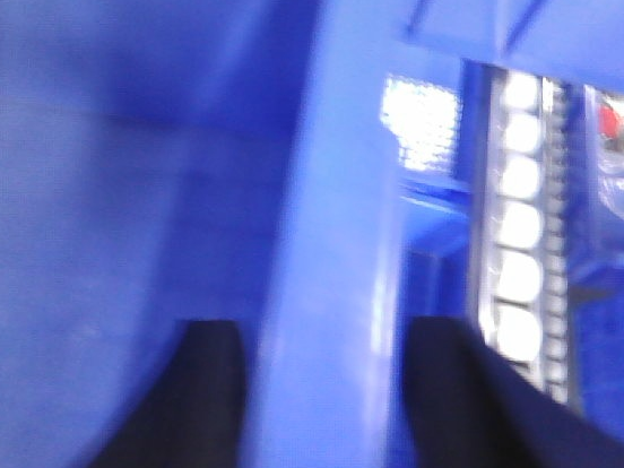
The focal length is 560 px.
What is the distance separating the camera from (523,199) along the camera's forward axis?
0.374 m

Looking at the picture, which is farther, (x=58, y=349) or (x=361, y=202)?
(x=58, y=349)

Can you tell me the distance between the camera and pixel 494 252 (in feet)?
1.174

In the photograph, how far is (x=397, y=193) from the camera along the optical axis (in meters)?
0.141

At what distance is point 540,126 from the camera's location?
0.399 meters

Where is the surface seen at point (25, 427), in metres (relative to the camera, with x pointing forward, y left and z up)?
(0.253, 0.125, -0.085)

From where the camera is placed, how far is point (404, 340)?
0.384 feet

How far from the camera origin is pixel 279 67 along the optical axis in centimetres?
26.2

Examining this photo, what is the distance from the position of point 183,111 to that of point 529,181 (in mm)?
234

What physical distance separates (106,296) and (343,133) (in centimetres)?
17.4

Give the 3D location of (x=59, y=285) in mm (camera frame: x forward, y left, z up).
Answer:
(272, 121, -24)

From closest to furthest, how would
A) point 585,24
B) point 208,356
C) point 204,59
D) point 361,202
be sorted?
point 208,356 < point 361,202 < point 204,59 < point 585,24

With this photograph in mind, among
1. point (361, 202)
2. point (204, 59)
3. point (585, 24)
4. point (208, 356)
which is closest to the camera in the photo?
point (208, 356)

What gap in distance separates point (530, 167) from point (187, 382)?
0.342 metres

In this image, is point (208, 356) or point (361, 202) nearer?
point (208, 356)

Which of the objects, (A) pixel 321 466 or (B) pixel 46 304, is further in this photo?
(B) pixel 46 304

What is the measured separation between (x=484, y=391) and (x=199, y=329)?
0.176 ft

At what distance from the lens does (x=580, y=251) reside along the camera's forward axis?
87.1cm

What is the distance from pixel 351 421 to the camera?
11.8 cm

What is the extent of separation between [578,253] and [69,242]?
801 mm

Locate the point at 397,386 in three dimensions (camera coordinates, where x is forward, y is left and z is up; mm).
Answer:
(123, -18, -33)

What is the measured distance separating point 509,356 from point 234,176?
19.7 centimetres

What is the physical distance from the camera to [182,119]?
0.979 ft
